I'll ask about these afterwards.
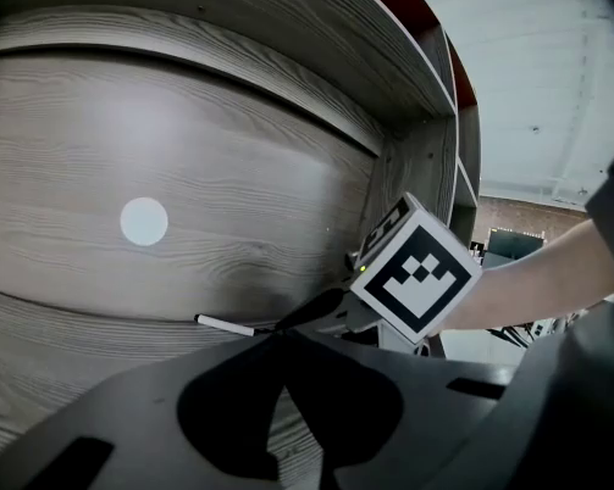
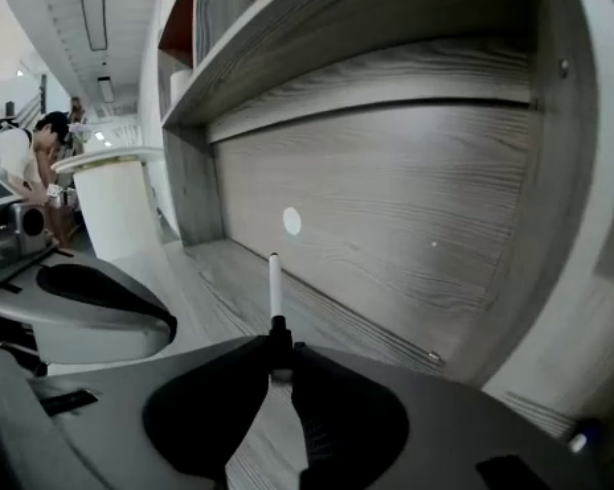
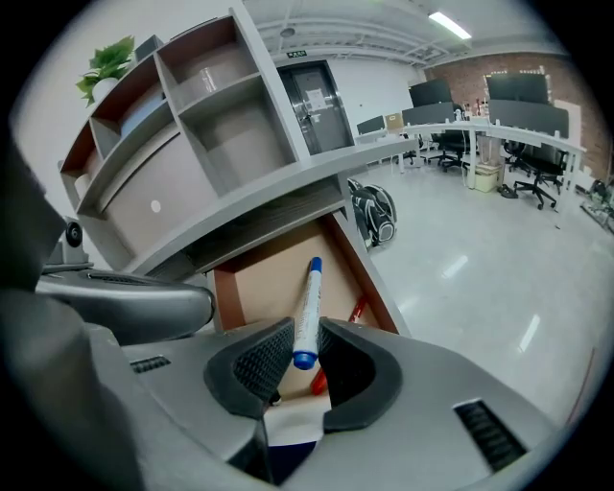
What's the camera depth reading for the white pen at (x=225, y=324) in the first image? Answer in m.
0.195
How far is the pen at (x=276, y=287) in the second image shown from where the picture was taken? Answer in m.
0.142
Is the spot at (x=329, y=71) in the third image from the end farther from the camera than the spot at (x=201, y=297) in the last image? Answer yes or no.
Yes.
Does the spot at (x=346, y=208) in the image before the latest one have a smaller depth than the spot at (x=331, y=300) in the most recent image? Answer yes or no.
No.
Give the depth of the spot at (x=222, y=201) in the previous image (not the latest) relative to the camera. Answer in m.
0.526
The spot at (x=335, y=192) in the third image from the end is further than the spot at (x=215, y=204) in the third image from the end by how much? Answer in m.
0.086
